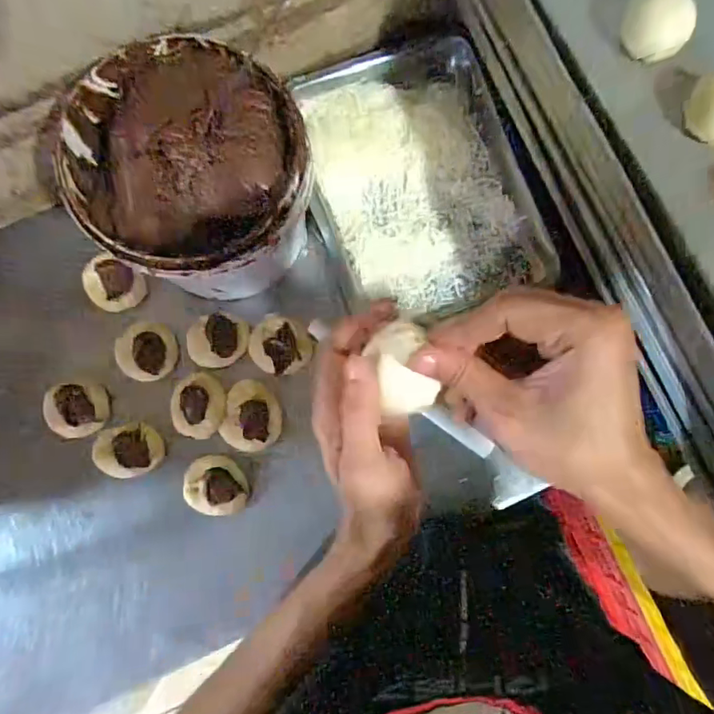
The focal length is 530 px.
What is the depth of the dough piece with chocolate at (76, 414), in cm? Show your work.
Endpoints: (41, 411), (111, 411)
Actual size ~ 8.0 cm
Size in pixels = 111 - 41 = 70 px
Distance = focal length * actual size / size in pixels = 530 * 8.0 / 70 = 60.6 cm
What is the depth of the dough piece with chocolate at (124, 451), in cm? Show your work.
Endpoints: (91, 451), (166, 451)
Actual size ~ 8.5 cm
Size in pixels = 166 - 91 = 75 px
Distance = focal length * actual size / size in pixels = 530 * 8.5 / 75 = 60.1 cm
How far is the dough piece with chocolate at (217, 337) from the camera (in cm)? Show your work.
Endpoints: (185, 339), (248, 339)
Actual size ~ 7.3 cm
Size in pixels = 248 - 185 = 63 px
Distance = focal length * actual size / size in pixels = 530 * 7.3 / 63 = 61.4 cm
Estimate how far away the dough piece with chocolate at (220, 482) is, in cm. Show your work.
Endpoints: (183, 485), (249, 485)
Actual size ~ 7.5 cm
Size in pixels = 249 - 183 = 66 px
Distance = focal length * actual size / size in pixels = 530 * 7.5 / 66 = 60.2 cm
